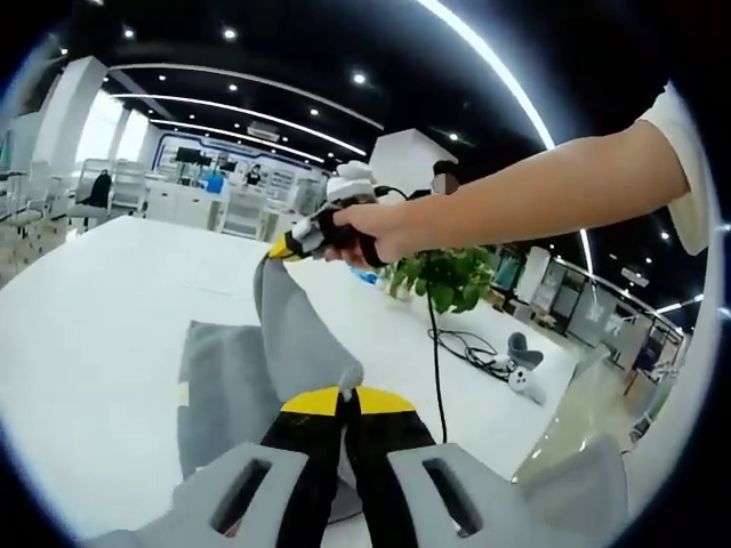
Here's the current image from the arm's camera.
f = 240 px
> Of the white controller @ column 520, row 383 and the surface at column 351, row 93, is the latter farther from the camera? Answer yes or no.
Yes.
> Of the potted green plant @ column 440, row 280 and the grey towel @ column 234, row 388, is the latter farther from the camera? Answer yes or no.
No.
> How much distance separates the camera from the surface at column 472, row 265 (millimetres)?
Approx. 733 millimetres.
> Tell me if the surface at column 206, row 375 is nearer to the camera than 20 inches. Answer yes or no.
Yes.
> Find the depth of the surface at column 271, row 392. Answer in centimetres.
Approx. 29.1 centimetres.
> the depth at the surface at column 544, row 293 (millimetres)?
Approx. 5158 millimetres.
